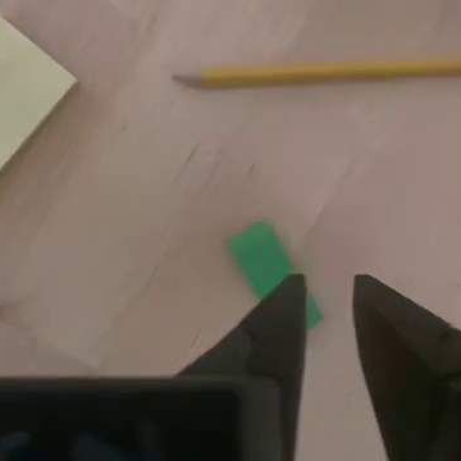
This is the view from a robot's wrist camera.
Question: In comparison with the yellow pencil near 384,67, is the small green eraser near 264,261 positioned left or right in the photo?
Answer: Left

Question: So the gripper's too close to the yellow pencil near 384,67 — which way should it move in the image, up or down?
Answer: Down

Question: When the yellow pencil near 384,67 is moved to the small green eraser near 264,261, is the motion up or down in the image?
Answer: Down

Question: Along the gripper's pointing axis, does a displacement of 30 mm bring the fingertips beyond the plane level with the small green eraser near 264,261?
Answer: No

